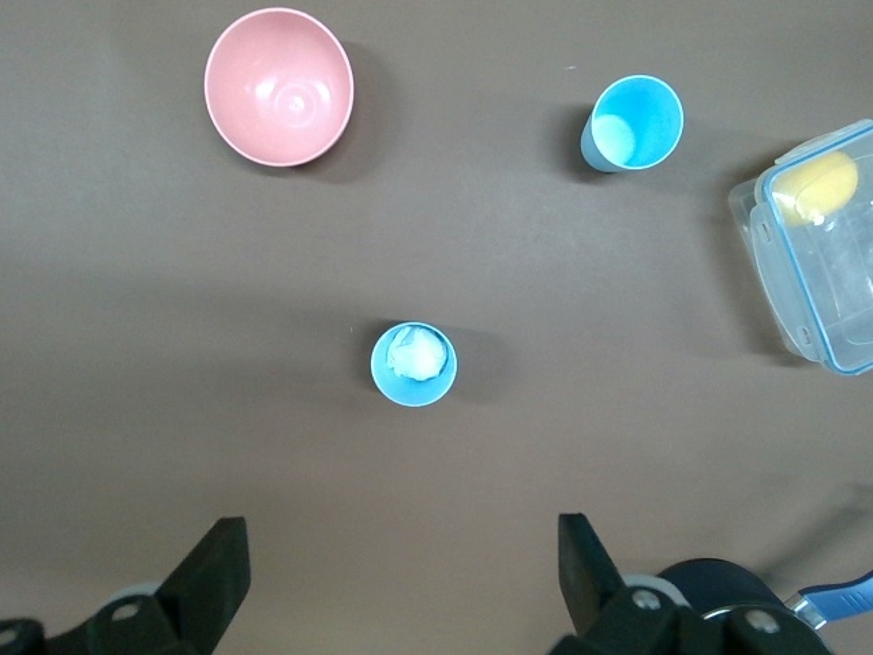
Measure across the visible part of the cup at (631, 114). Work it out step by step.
Actual size: about 8.2 cm
Edges: (631, 77), (631, 169)
Apparent size = 169 - 77 = 92 px
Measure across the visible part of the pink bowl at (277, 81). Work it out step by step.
Actual size: about 12.9 cm
Edges: (205, 87), (352, 87)
Apparent size = 352 - 205 = 147 px
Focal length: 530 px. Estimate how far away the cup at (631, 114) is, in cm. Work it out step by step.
Distance = focal length * actual size / apparent size = 530 * 8.2 / 92 = 47.2 cm
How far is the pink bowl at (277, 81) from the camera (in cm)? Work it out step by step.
Distance = focal length * actual size / apparent size = 530 * 12.9 / 147 = 46.5 cm
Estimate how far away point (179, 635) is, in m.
0.110
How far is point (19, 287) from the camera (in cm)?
54.1
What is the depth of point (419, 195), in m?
0.523
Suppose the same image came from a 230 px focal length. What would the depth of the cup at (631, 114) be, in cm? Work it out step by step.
Distance = focal length * actual size / apparent size = 230 * 8.2 / 92 = 20.5 cm
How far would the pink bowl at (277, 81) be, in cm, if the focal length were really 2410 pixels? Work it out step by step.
Distance = focal length * actual size / apparent size = 2410 * 12.9 / 147 = 211.5 cm
